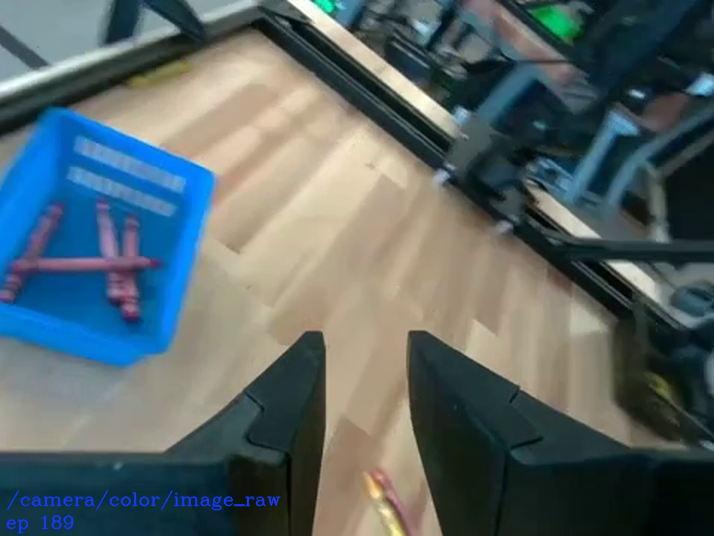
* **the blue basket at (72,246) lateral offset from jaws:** Left by 184 mm.
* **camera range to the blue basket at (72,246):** 326 mm.
